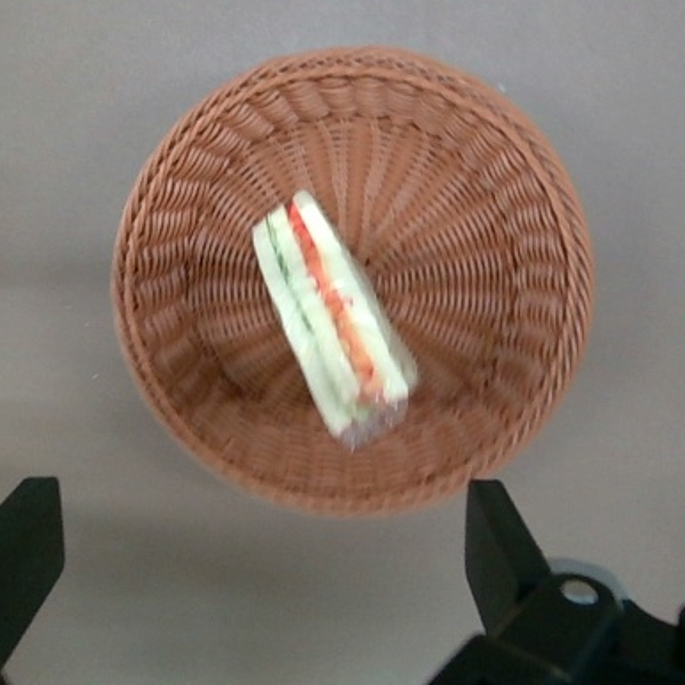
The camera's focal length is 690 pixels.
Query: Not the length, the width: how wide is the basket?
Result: 29cm
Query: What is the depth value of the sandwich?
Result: 38cm
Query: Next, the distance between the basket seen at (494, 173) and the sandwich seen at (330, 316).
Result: 14cm
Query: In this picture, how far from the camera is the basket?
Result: 43cm
